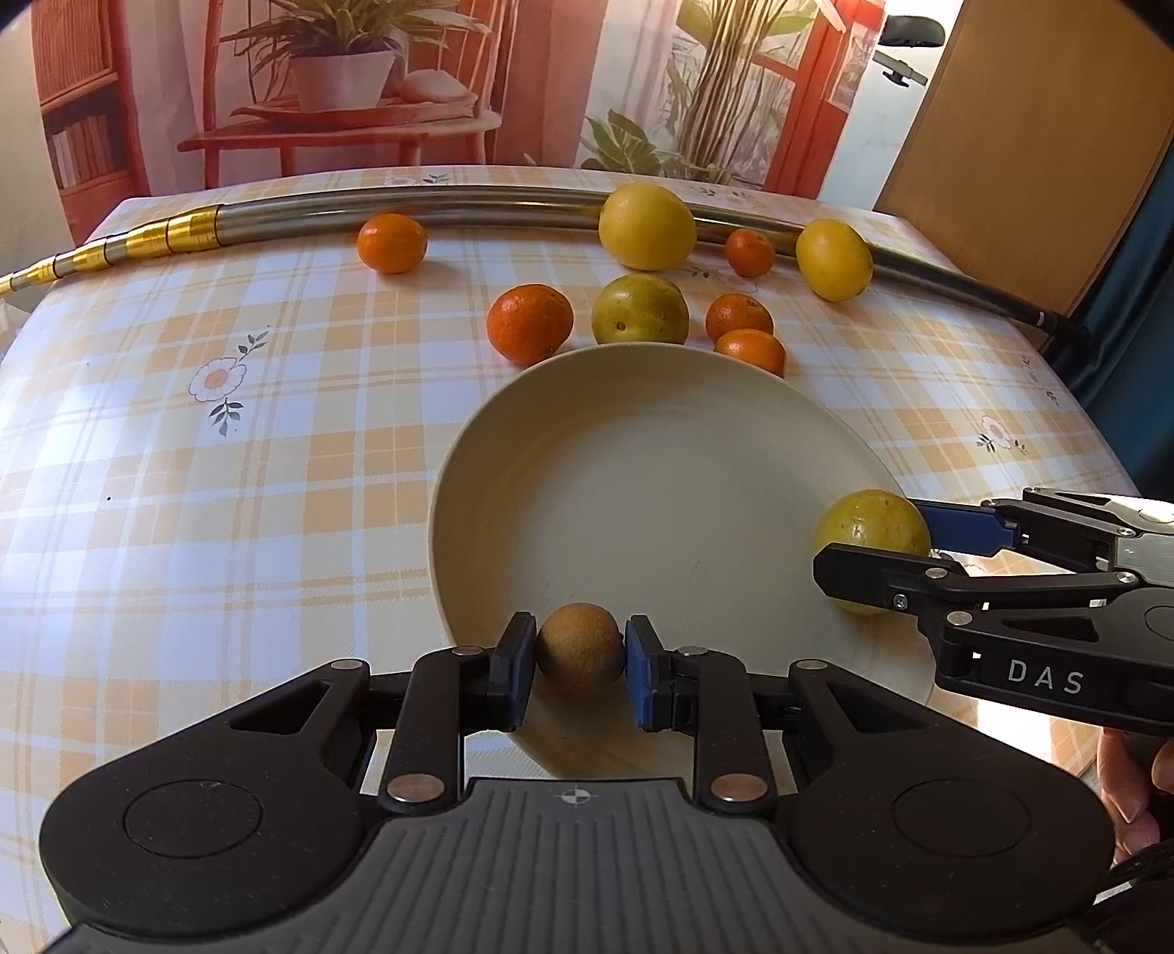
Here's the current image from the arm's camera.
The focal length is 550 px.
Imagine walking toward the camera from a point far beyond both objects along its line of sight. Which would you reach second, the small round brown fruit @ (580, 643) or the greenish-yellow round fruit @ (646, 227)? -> the small round brown fruit
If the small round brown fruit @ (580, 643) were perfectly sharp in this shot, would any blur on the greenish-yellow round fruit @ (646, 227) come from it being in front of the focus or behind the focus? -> behind the focus
